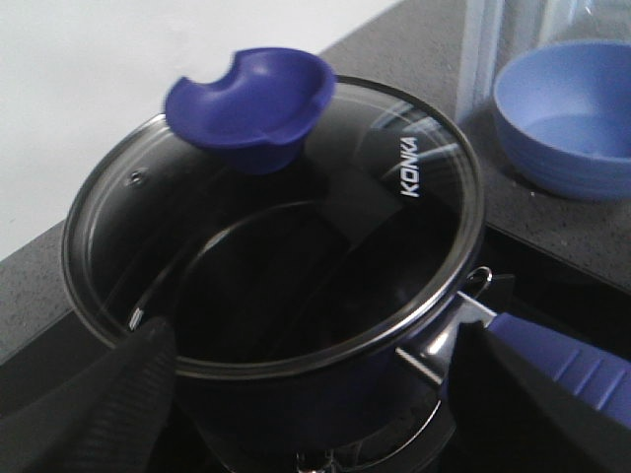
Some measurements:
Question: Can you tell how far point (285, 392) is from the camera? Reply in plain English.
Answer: Point (285, 392) lies at roughly 6.0 inches from the camera.

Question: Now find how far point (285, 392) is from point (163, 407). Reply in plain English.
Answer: Point (285, 392) lies at a distance from point (163, 407) of about 2.1 inches.

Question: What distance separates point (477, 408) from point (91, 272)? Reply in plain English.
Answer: Between point (477, 408) and point (91, 272), the distance is 5.8 inches.

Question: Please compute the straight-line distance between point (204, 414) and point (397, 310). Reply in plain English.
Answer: The 3D distance between point (204, 414) and point (397, 310) comes to 3.2 inches.

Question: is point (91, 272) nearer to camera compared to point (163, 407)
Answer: No.

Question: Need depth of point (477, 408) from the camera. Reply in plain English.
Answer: The distance between the camera and point (477, 408) comes out to 3.9 inches.

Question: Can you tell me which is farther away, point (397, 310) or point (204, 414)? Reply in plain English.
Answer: Between point (397, 310) and point (204, 414), the greater distance from the camera belongs to point (204, 414).

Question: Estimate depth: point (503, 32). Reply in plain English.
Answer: Point (503, 32) has a depth from the camera of 21.5 inches.

